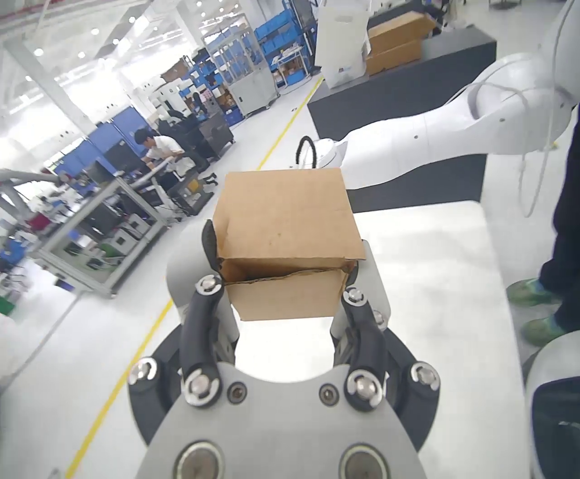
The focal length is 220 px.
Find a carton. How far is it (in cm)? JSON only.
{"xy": [285, 213], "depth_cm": 12.4}
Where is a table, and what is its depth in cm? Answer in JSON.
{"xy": [430, 281], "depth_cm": 47.7}
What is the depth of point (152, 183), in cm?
289.9
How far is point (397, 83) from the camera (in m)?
0.849
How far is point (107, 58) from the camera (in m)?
5.898
